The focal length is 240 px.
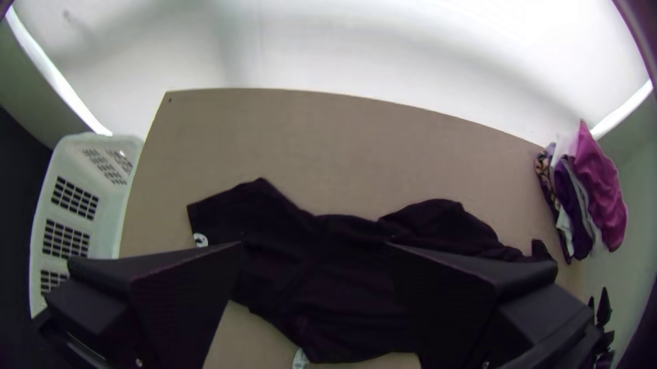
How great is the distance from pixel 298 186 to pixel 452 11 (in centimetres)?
42.0

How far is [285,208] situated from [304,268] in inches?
3.46

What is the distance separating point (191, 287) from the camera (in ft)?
0.21

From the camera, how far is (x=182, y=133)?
371 millimetres

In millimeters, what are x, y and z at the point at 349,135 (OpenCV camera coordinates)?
(63, -90, 387)

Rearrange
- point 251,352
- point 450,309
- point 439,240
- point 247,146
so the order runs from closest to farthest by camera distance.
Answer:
1. point 450,309
2. point 251,352
3. point 439,240
4. point 247,146

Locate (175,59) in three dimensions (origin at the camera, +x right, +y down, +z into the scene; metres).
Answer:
(-0.296, -0.282, 0.393)

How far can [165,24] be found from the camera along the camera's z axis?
0.990 feet

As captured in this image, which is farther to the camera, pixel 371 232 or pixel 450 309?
pixel 371 232

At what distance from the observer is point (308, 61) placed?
17.38 inches

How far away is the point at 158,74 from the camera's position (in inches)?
16.63

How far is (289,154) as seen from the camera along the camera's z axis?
14.51 inches

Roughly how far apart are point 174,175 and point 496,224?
23.40 inches

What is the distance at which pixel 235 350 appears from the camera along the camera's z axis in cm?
26.5

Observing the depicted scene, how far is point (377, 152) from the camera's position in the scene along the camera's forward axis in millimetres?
380

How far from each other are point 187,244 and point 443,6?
1.899 ft

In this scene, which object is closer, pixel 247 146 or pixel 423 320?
pixel 423 320
